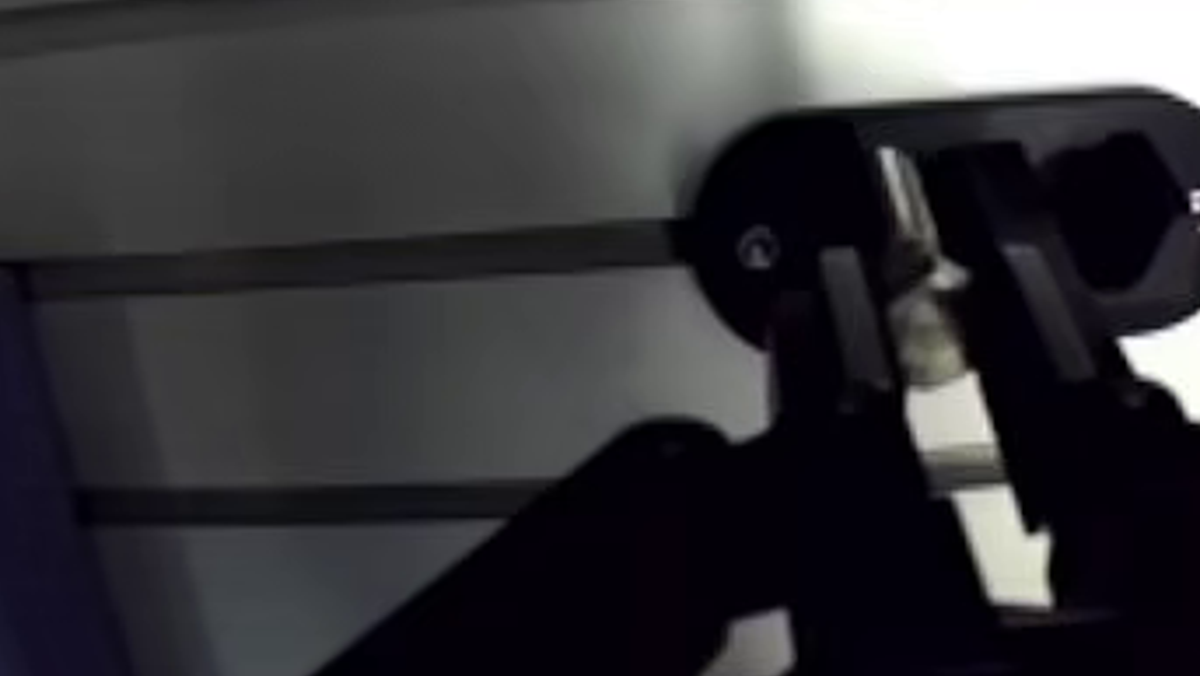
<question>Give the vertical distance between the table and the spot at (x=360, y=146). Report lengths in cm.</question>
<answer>~0.0 cm</answer>
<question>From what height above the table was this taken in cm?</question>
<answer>~23.9 cm</answer>
